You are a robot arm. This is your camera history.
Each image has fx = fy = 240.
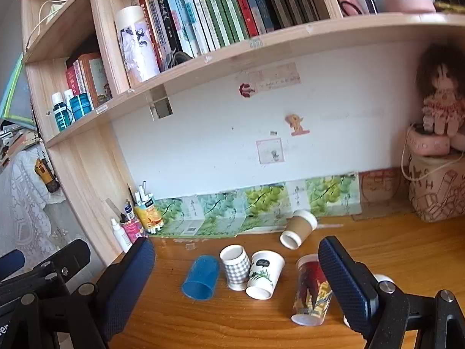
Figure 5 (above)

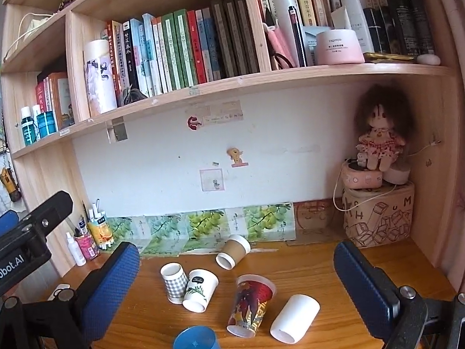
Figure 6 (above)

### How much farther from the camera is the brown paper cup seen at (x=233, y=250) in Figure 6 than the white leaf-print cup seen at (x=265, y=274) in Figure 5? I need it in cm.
17.5 centimetres

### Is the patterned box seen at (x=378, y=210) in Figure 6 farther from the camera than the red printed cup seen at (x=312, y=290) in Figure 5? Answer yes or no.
yes

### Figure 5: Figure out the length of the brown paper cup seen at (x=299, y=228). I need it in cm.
10.5 centimetres

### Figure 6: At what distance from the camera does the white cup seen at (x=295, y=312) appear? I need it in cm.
35.8 centimetres

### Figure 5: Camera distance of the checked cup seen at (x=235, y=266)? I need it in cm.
44.9 centimetres

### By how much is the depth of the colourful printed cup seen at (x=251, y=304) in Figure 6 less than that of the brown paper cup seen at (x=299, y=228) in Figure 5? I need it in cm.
14.8 centimetres

